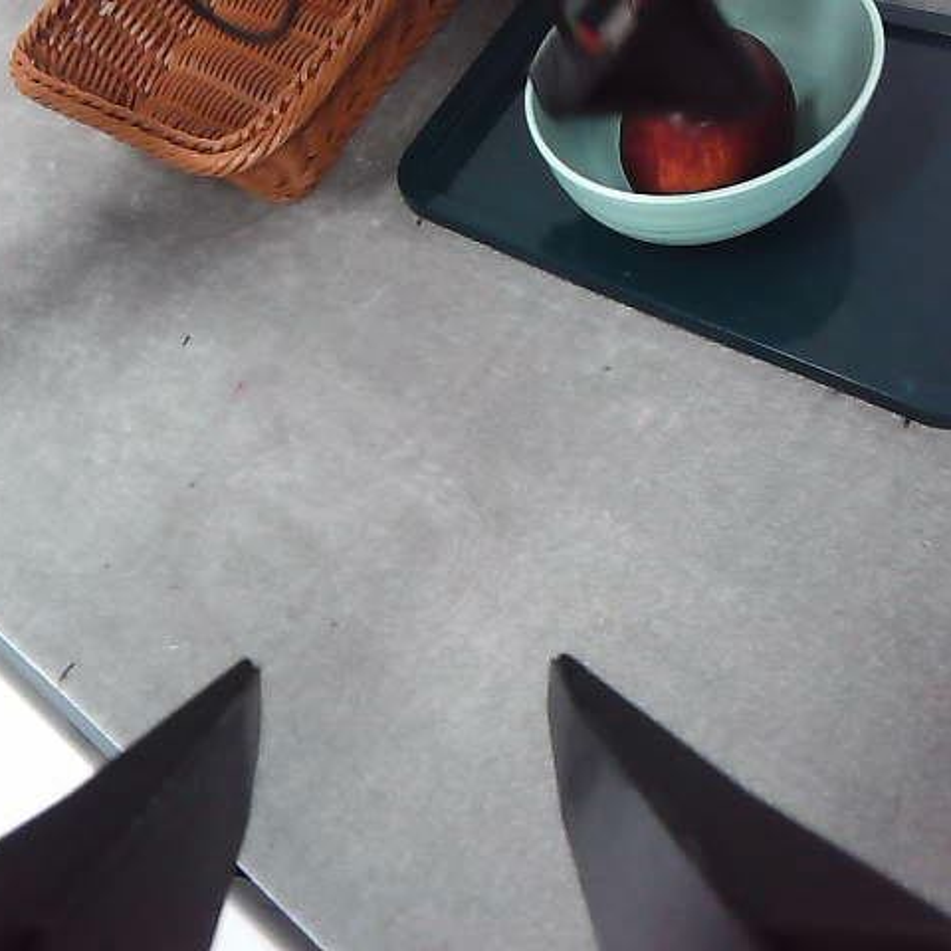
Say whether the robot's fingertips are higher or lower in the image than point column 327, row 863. higher
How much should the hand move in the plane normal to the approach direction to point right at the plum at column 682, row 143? right 9.9cm / up 6.6cm
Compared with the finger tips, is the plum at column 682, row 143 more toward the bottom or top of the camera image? top
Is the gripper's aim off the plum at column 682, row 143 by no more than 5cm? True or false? false
